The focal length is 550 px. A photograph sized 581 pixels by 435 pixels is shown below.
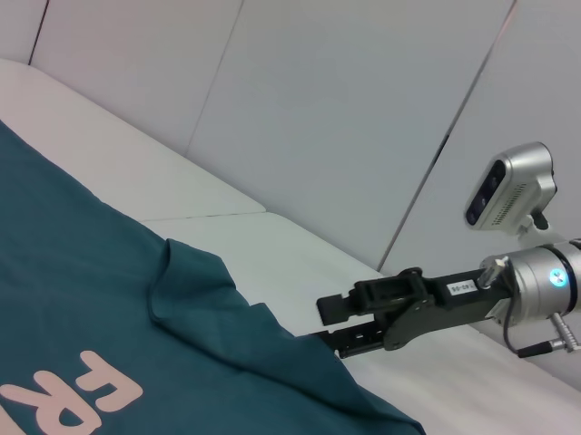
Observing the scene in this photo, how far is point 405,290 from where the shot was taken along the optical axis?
413 millimetres

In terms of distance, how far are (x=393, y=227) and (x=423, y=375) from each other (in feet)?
0.99

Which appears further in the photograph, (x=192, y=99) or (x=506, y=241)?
(x=192, y=99)

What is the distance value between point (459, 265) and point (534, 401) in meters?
0.22

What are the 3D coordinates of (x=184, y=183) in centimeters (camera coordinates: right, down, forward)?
(-14.4, -5.5, 79.7)

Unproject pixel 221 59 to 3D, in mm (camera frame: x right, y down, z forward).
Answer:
(-104, -266, 907)

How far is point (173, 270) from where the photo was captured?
1.435 ft

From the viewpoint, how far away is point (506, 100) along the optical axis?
72.9 cm

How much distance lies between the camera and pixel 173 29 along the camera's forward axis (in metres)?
0.94

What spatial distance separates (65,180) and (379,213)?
0.43m

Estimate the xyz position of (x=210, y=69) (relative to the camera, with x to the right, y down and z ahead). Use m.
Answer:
(-0.123, -0.252, 0.917)

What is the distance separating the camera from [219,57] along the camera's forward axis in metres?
0.91

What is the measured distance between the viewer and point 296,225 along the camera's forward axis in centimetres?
85.7

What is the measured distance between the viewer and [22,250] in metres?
0.42

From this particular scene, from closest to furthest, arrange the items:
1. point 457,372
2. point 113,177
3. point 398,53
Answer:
point 457,372 < point 113,177 < point 398,53

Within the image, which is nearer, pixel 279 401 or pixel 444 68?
pixel 279 401

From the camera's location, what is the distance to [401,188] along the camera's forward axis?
0.79 m

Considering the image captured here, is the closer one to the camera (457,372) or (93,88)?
(457,372)

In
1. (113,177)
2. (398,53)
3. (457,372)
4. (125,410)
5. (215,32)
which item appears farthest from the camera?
(215,32)

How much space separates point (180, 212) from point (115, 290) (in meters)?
0.26

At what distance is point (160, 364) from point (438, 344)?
37.5 cm

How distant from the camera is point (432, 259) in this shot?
30.71 inches

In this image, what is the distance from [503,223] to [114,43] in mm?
767
